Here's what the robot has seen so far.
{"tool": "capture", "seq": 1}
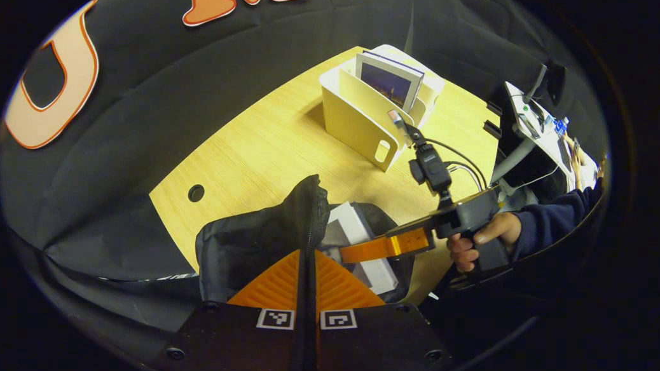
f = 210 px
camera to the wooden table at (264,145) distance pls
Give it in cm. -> approx. 53.2 centimetres
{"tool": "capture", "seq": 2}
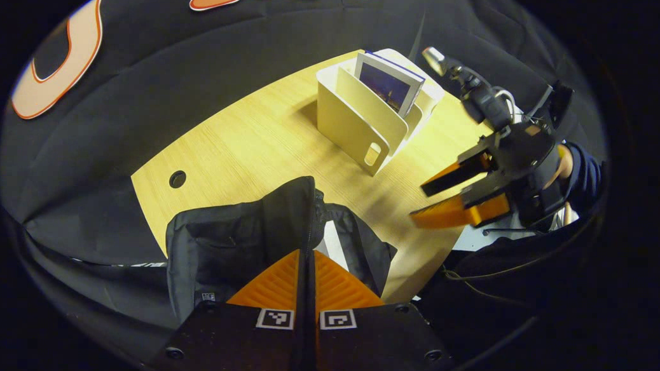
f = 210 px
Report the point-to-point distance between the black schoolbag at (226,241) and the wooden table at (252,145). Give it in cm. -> approx. 28.6 centimetres
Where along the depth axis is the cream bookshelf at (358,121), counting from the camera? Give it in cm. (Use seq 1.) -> approx. 41.9 centimetres
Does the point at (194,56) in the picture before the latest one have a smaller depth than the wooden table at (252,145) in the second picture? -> yes
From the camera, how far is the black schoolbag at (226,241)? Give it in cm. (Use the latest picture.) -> approx. 34.9 centimetres
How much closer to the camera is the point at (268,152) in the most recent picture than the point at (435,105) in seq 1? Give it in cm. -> 11.7 centimetres
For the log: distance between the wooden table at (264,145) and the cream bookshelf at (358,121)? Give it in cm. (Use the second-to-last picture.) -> approx. 27.4 centimetres
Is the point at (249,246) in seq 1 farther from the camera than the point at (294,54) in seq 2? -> no
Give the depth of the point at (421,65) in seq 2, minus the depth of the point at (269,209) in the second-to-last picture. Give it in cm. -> 42.8 centimetres
